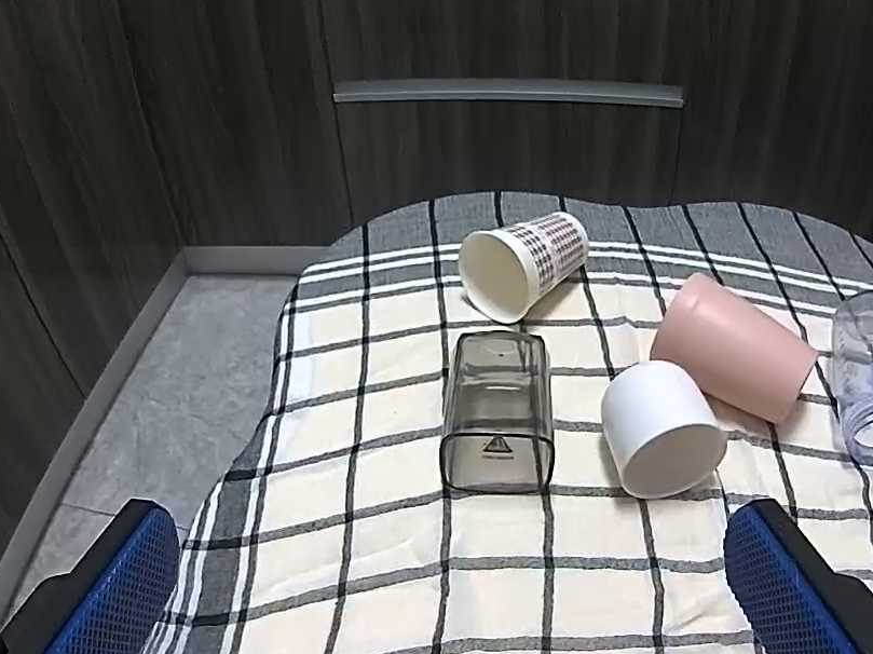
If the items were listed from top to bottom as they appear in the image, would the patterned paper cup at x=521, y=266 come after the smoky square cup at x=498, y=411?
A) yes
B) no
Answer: B
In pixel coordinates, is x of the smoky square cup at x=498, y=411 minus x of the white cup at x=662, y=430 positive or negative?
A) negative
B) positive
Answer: A
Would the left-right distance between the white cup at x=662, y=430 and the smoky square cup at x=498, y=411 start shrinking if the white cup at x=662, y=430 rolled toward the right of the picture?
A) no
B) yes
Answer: A
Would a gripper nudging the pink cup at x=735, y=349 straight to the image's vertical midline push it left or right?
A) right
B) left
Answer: B
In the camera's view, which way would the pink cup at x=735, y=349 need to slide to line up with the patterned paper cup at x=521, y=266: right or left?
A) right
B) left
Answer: B
